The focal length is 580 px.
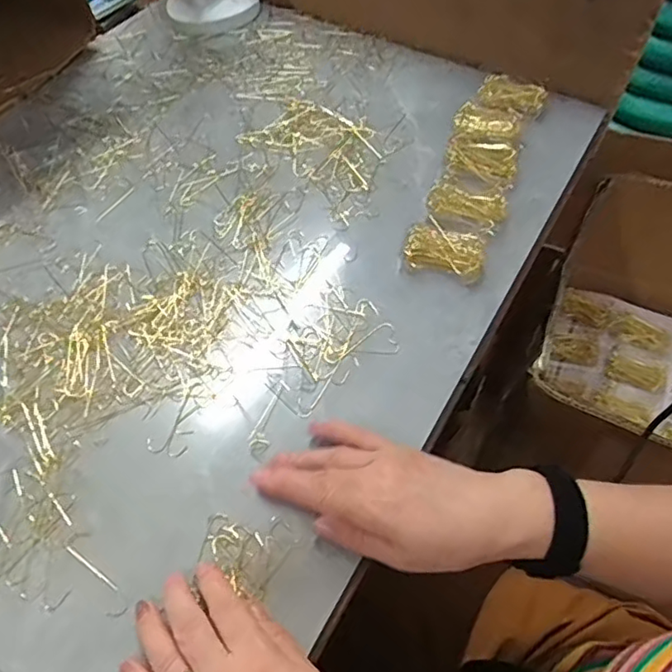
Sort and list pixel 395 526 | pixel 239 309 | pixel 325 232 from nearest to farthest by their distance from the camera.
pixel 395 526, pixel 239 309, pixel 325 232

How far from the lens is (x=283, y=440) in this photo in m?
0.421

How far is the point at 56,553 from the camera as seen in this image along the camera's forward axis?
0.378 meters

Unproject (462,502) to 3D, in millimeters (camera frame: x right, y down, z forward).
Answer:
(77, 102, 354)

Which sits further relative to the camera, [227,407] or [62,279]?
[62,279]

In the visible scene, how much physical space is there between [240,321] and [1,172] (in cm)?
31.1

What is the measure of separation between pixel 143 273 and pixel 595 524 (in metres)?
0.410

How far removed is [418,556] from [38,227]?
1.520 feet

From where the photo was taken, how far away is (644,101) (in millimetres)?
1629

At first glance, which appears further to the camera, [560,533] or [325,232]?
[325,232]

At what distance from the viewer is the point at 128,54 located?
753 millimetres

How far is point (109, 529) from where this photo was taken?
0.387 metres

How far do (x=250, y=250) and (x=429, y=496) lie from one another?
291 mm

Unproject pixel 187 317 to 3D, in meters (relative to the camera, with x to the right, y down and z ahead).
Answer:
(-0.125, -0.015, 0.490)

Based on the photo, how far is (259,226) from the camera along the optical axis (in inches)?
21.97

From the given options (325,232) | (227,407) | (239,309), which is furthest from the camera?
(325,232)

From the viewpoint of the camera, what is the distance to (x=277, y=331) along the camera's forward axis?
0.486m

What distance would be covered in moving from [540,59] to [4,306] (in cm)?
72.2

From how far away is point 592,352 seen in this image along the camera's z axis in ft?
2.612

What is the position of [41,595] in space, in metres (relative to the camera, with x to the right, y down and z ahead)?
(-0.184, 0.163, 0.363)

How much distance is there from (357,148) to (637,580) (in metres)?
0.482

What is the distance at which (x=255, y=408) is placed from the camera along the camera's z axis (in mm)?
439

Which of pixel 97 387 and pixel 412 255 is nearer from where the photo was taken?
pixel 97 387
